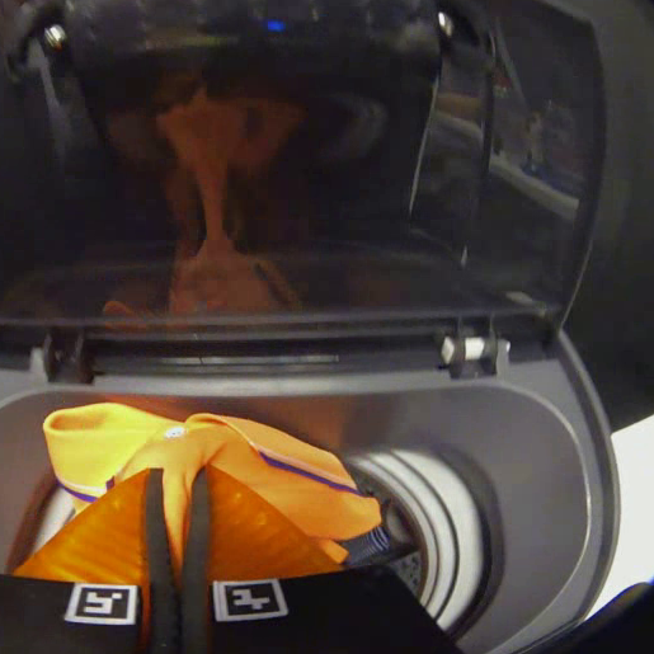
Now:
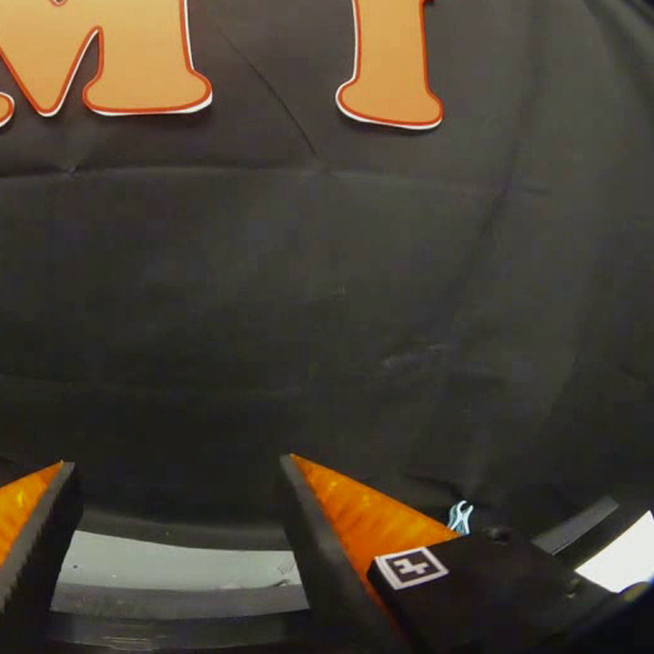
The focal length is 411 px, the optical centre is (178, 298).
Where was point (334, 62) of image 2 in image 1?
out of view
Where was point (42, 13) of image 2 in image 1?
out of view
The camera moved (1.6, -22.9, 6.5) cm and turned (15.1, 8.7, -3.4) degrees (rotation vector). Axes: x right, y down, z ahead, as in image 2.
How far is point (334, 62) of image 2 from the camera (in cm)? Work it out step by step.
In image 1: out of view, so can't triangulate
Estimated depth ~ 41.5 cm
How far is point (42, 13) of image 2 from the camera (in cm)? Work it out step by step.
In image 1: out of view, so can't triangulate
Estimated depth ~ 38.2 cm
